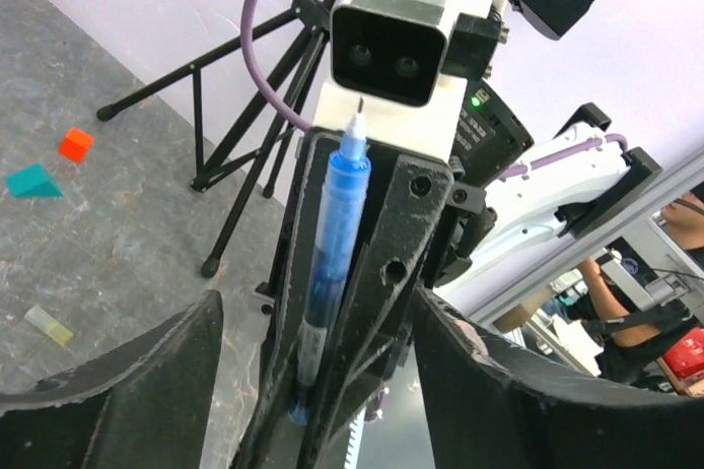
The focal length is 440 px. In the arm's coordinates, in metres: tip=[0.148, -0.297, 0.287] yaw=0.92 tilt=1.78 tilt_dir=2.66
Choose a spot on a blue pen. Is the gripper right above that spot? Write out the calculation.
Blue pen: pixel (349, 166)
Spot straight below the gripper: (316, 299)
Offset right in the image ≈ -0.022 m, after correcting for the viewing angle (in raw pixels, the point is right of the landing spot)
Offset up in the image ≈ 0.002 m
Image right, in the arm's axes = (cos(yaw), sin(yaw)) = (cos(0.92), sin(0.92)) = (0.606, 0.796)
Image up, in the arm's axes = (-sin(yaw), cos(yaw)) = (-0.796, 0.606)
Move = offset right × image right + offset up × image up = -0.022 × (0.606, 0.796) + 0.002 × (-0.796, 0.606) = (-0.015, -0.016) m
Goal = tip + move = (0.148, -0.297) + (-0.015, -0.016) = (0.133, -0.313) m
Length of the move = √((-0.015)² + (-0.016)²) = 0.022 m
Lined up (within 0.02 m)? 0.022 ≥ 0.02, so no
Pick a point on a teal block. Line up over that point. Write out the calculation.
Teal block: pixel (29, 182)
Spot straight below the gripper: (316, 299)
Offset right in the image ≈ -0.168 m
Offset up in the image ≈ 0.280 m
Image right, in the arm's axes = (cos(yaw), sin(yaw)) = (cos(0.92), sin(0.92)) = (0.606, 0.796)
Image up, in the arm's axes = (-sin(yaw), cos(yaw)) = (-0.796, 0.606)
Move = offset right × image right + offset up × image up = -0.168 × (0.606, 0.796) + 0.280 × (-0.796, 0.606) = (-0.325, 0.036) m
Goal = tip + move = (0.148, -0.297) + (-0.325, 0.036) = (-0.177, -0.261) m
Length of the move = √((-0.325)² + 0.036²) = 0.327 m
Lined up already (within 0.02 m)? 0.327 ≥ 0.02, so no
